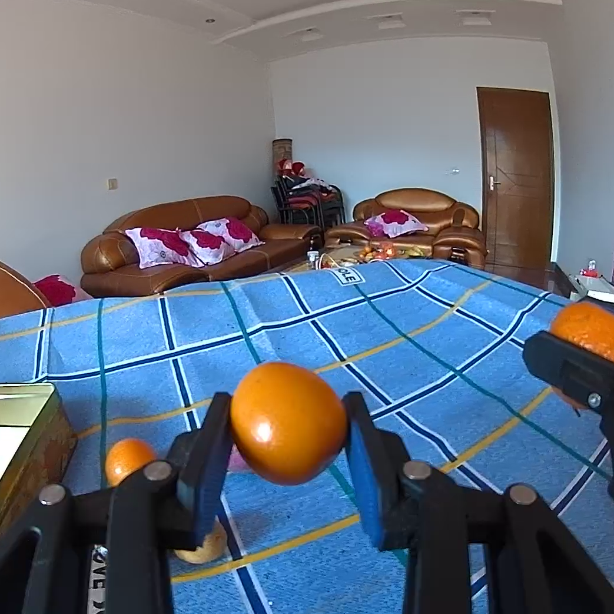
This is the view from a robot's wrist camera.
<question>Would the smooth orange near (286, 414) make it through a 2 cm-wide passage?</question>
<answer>nope</answer>
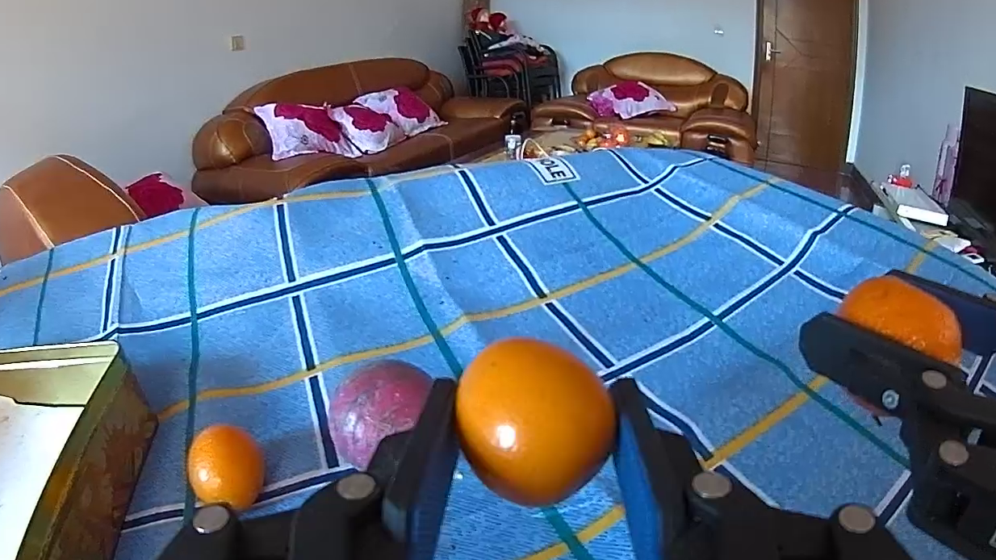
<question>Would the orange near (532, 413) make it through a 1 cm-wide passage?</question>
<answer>nope</answer>
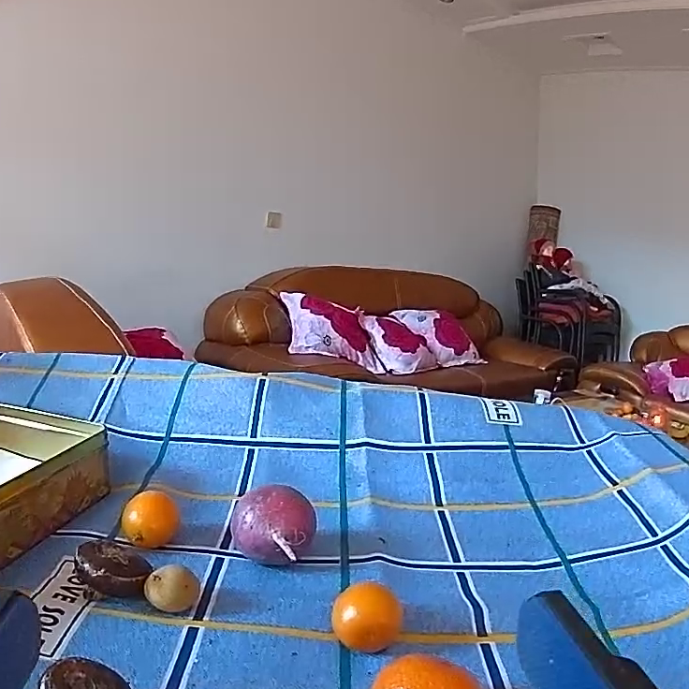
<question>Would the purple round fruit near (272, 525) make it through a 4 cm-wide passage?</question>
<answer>nope</answer>
